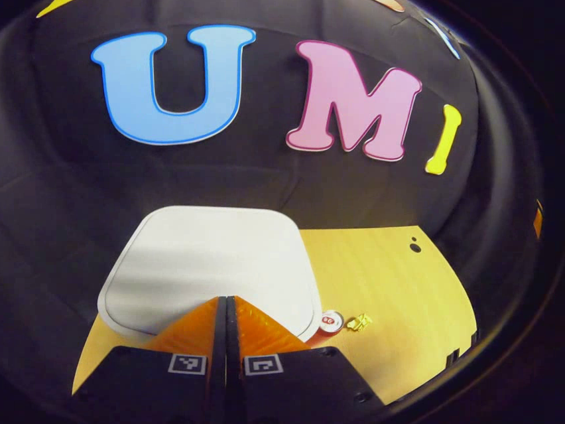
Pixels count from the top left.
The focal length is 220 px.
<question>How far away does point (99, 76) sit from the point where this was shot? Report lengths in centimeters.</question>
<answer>22.7 cm.</answer>
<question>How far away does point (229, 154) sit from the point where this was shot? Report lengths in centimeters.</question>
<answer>46.9 cm.</answer>
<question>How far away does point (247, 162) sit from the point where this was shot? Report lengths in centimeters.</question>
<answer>49.5 cm.</answer>
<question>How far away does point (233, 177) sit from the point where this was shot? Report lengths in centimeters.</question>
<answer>52.1 cm.</answer>
